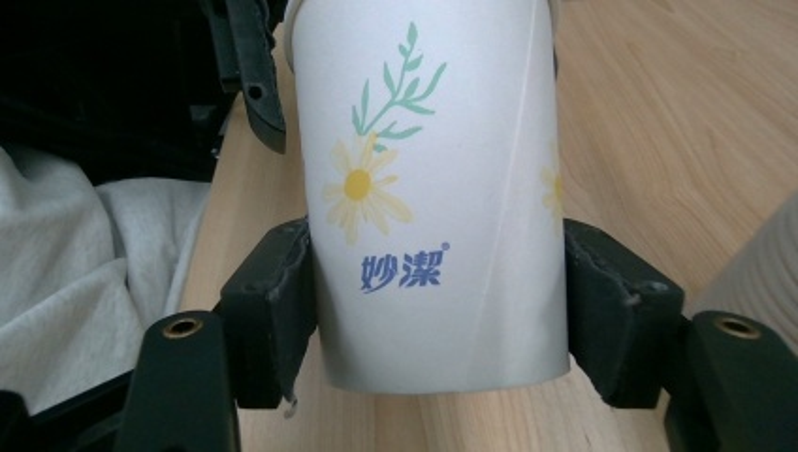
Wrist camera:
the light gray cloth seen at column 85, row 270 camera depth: 25.6 centimeters
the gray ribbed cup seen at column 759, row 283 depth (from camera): 13.5 centimeters
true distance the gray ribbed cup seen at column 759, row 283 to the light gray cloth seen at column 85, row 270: 34.0 centimeters
